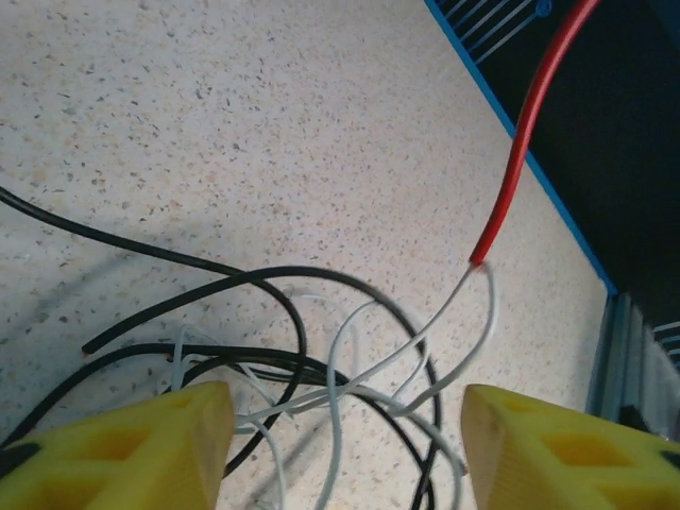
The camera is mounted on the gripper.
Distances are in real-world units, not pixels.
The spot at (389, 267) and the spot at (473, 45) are 0.440m apart.
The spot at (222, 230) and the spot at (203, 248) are 0.014m apart.
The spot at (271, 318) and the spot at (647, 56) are 0.519m apart.
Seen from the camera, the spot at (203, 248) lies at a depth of 0.174m.
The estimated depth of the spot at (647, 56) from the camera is 0.451m.
